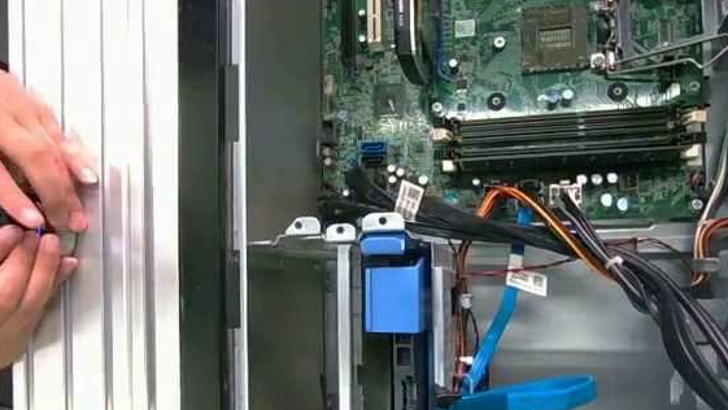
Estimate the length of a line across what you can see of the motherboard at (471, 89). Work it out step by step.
Physical size ≈ 24.7 cm
Edges: (323, 89), (705, 89)
Apparent size = 705 − 323 = 382 px
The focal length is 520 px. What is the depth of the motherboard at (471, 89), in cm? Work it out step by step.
Distance from the camera = focal length × physical size ÷ apparent size = 520 × 24.7 ÷ 382 = 33.6 cm
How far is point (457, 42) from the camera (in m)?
0.347
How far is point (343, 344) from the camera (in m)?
0.215
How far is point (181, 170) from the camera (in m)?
0.210
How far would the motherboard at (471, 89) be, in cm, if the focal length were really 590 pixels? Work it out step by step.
Distance from the camera = focal length × physical size ÷ apparent size = 590 × 24.7 ÷ 382 = 38.1 cm
